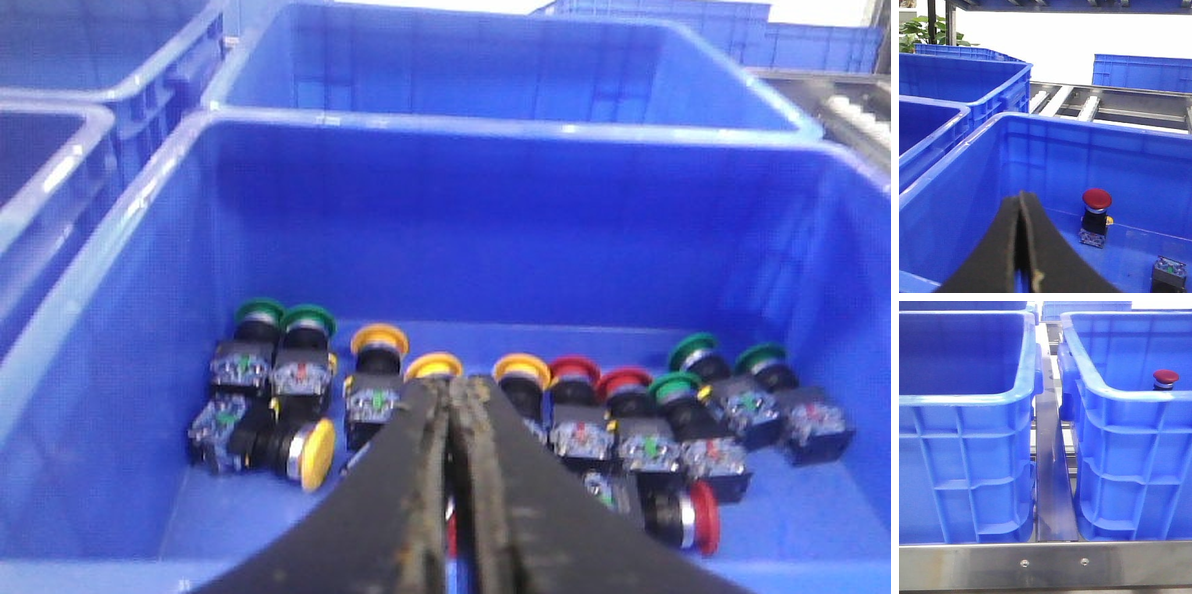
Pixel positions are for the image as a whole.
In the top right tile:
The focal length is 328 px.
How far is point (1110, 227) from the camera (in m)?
0.475
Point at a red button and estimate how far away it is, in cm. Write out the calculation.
Location: (1096, 199)
Edge pixels: (1082, 198), (1111, 198)
Apparent span = 1111 - 1082 = 29 px
True span ≈ 3.6 cm
Depth = focal length * true span / apparent span = 328 * 3.6 / 29 = 40.7 cm
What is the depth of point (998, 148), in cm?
47.1
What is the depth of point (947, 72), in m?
0.855
